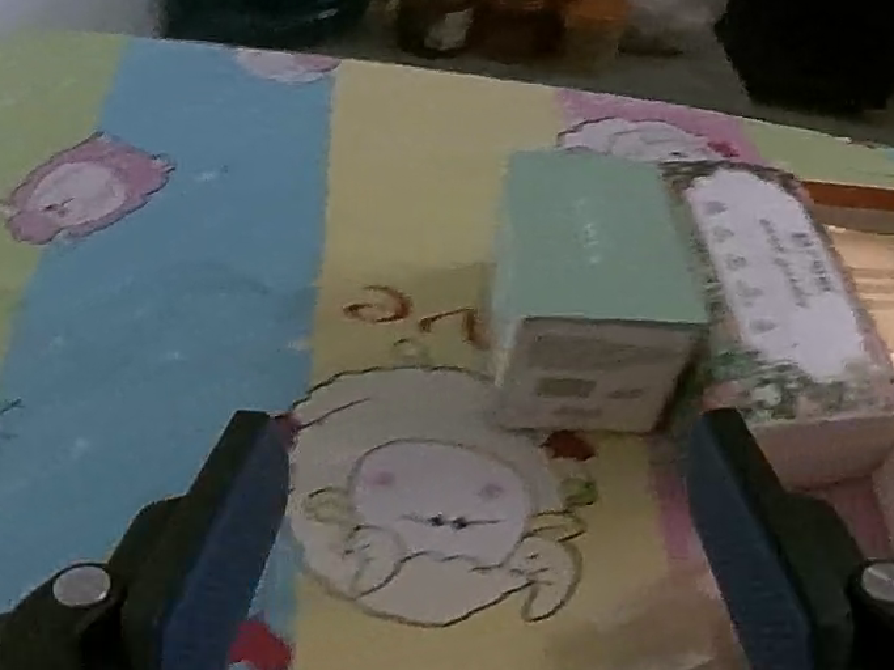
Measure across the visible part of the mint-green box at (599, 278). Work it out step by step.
Physical size ≈ 10.7 cm
Edges: (595, 428), (604, 154)
Size in the image = √((604 − 595)² + (428 − 154)²) = 274 px
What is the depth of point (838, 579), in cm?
7.7
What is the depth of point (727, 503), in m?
0.099
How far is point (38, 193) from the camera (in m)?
0.342
